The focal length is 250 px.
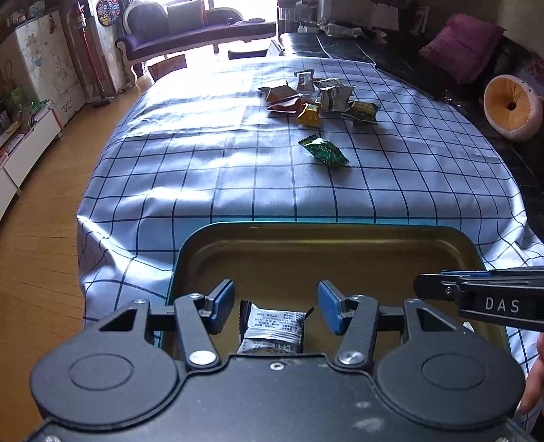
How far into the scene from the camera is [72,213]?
1.042 m

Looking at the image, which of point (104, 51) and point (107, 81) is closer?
point (104, 51)

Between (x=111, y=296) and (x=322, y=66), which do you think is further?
(x=322, y=66)

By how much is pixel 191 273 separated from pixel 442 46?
2.126 metres

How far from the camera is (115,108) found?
177.2cm

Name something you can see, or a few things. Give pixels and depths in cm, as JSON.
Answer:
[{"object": "gold tin tray", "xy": [340, 238], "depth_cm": 24.3}, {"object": "worktop", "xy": [237, 176], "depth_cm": 27.5}, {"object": "white printed snack packet", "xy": [272, 327], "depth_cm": 17.6}]

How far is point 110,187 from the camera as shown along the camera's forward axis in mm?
272

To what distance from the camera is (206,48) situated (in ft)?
8.024

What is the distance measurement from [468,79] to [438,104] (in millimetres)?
1403

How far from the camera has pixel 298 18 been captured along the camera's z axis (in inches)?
72.98

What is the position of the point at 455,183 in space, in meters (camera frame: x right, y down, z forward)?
(0.236, -0.053, 0.279)

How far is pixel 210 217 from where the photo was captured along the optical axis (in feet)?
0.799

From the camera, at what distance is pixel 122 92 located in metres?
1.991

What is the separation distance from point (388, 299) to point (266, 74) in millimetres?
436

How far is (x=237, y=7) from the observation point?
2.069 m

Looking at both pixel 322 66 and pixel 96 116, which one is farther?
pixel 96 116

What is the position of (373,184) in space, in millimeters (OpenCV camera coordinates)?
(106, -43, 272)

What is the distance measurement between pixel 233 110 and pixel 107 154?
0.677 feet
